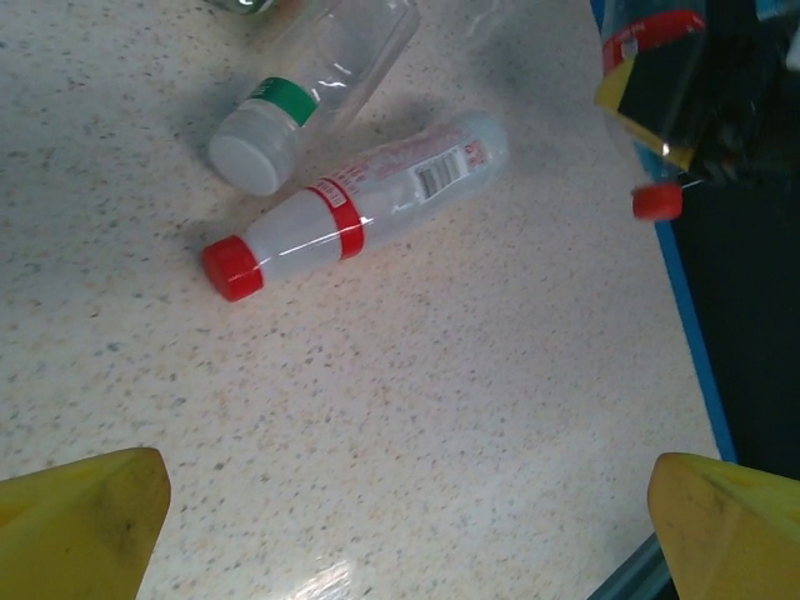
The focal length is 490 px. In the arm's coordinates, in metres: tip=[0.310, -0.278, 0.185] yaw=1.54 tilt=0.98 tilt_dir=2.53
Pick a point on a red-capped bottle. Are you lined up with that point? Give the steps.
Red-capped bottle: pixel (364, 206)
Spot straight below the gripper: (172, 459)
Offset right in the picture ≈ 0.066 m
Offset up in the picture ≈ 0.128 m
Picture right, in the arm's axes = (cos(yaw), sin(yaw)) = (cos(1.54), sin(1.54)) = (0.031, 1.000)
Picture up, in the arm's axes = (-sin(yaw), cos(yaw)) = (-1.000, 0.031)
Move = offset right * picture right + offset up * picture up = 0.066 * (0.031, 1.000) + 0.128 * (-1.000, 0.031) = (-0.126, 0.070) m
New position = tip + move = (0.310, -0.278) + (-0.126, 0.070) = (0.184, -0.208) m
Distance to move = sqrt((-0.126)^2 + 0.070^2) = 0.144 m
Lined up (within 0.02 m)? 0.144 >= 0.02, so no
